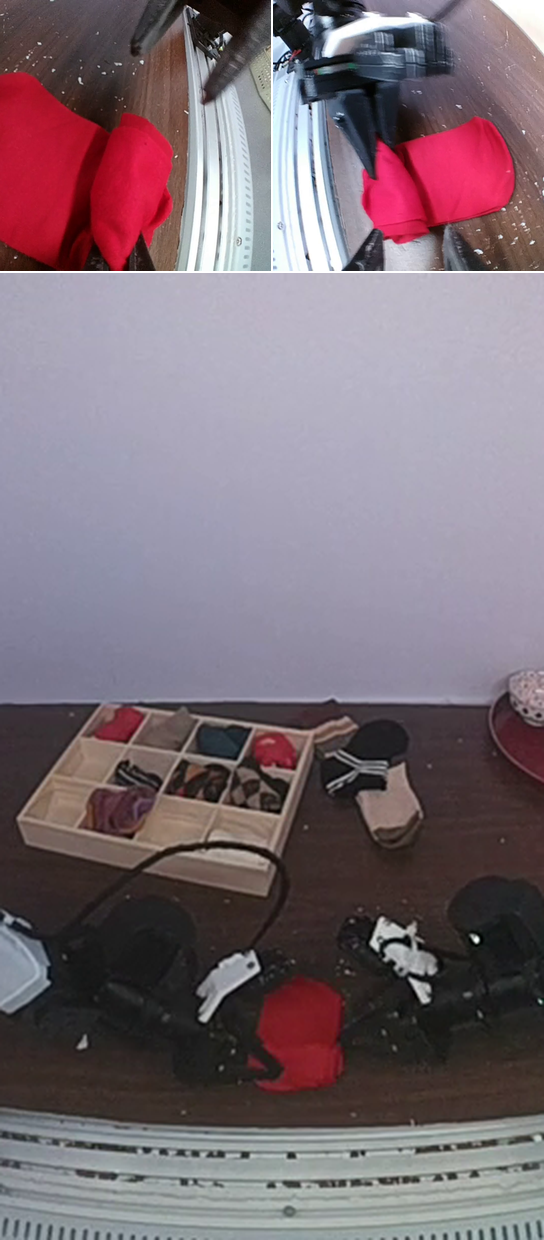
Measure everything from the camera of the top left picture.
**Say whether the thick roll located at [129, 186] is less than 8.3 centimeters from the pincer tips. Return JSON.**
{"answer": true}

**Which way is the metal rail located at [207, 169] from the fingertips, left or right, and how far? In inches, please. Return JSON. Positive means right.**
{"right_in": 3.4}

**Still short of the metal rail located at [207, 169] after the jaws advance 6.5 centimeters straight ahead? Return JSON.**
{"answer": true}

